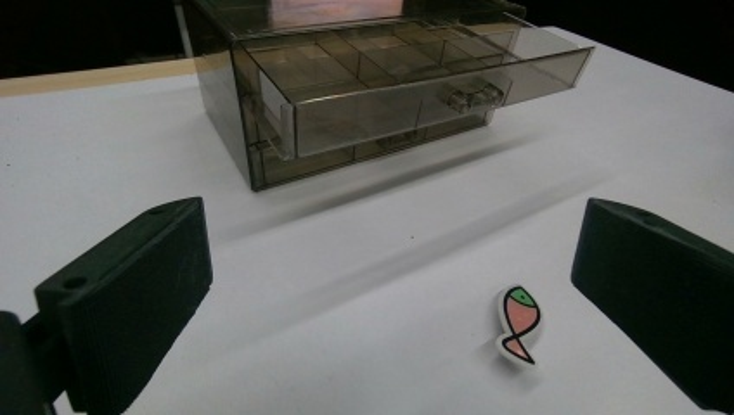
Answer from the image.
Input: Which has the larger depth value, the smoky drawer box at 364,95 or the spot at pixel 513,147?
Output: the spot at pixel 513,147
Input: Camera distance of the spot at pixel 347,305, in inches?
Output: 8.0 in
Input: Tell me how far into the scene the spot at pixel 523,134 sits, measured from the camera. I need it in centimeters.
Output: 35.7 cm
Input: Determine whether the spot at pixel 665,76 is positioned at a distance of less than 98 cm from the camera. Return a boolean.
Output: true
